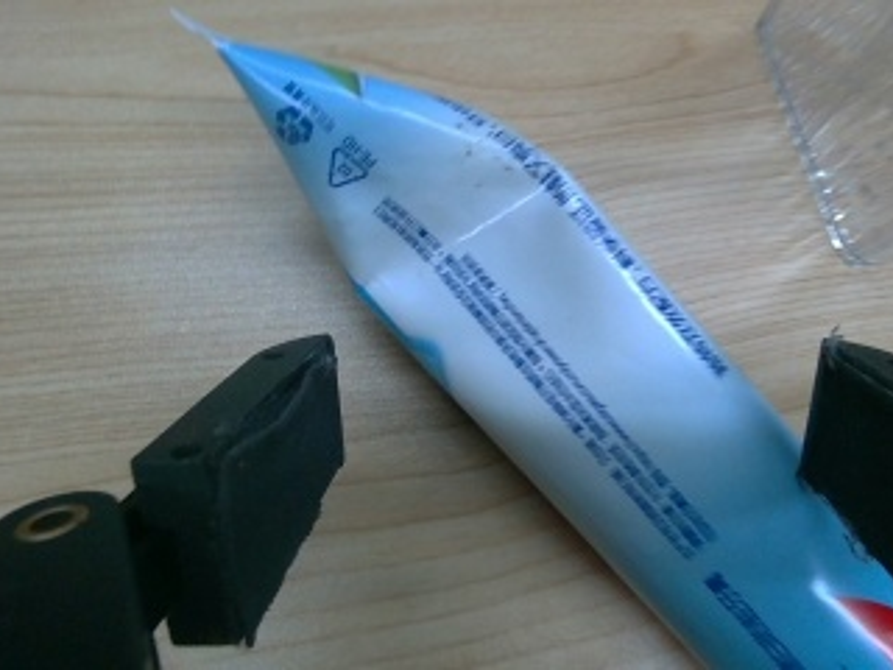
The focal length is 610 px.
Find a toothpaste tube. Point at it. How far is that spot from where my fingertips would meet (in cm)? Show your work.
Where the fingertips would meet: at (568, 375), depth ≈ 11.4 cm
Toothpaste tube: at (492, 266), depth ≈ 11.1 cm
Ahead = object depth - fingertip depth = 11.1 - 11.4 = -0.3 cm
Right of the fingertips ≈ -1.4 cm
Down from the fingertips ≈ -2.0 cm
Straight-line distance = √(ahead² + right² + down²) = √((-0.3)² + (-1.4)² + (-2.0)²) = 2.5 cm
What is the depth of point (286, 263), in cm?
13.8
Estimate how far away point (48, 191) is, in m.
0.14
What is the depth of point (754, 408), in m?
0.10
